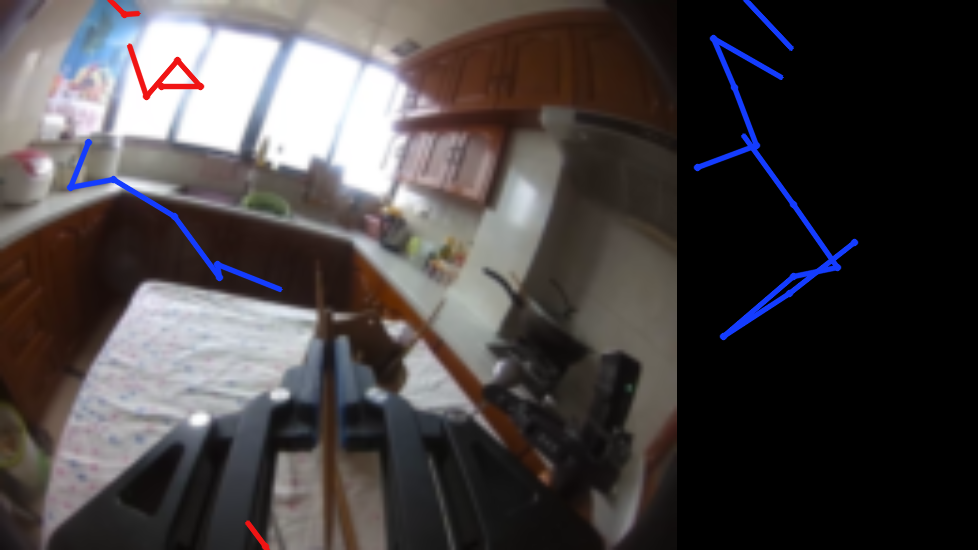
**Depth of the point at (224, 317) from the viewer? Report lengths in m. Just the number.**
0.54

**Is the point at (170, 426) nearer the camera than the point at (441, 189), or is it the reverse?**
point at (170, 426)

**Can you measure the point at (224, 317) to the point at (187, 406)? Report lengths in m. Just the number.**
0.26

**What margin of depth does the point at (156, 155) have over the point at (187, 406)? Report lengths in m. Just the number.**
1.20

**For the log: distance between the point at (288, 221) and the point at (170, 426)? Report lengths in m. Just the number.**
1.28

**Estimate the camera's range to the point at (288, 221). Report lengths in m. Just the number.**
1.44

